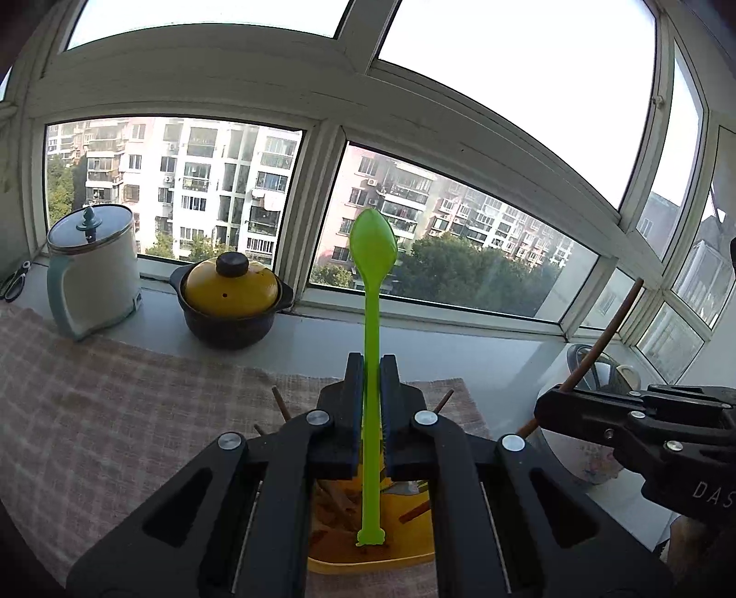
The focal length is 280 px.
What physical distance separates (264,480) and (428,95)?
1.637ft

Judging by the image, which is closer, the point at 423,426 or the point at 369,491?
the point at 423,426

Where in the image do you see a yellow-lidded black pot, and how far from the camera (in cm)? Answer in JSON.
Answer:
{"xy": [229, 299], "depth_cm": 34.4}

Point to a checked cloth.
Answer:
[115,428]

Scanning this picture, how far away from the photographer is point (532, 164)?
1.384ft

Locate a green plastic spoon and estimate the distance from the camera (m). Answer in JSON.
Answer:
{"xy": [371, 257], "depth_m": 0.139}

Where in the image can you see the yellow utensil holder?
[407, 542]

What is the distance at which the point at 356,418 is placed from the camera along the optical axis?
79 mm

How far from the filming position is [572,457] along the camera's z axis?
0.305 meters

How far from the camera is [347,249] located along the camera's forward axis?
20.90 inches

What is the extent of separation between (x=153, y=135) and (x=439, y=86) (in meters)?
0.498

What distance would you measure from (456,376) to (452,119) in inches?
17.48

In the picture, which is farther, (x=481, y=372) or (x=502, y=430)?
(x=481, y=372)

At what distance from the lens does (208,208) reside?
0.431m

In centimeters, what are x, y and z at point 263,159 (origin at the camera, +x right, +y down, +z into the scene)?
(-17.3, -21.4, 40.7)

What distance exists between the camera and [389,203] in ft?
1.627

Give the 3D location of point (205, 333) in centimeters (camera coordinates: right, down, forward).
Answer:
(-23.0, 6.1, 34.9)

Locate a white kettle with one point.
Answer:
(92, 275)

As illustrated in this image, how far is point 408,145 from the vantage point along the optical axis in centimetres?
39.1

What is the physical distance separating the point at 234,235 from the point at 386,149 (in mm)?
306

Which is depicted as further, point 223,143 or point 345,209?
point 345,209

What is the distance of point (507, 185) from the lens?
44.7 centimetres
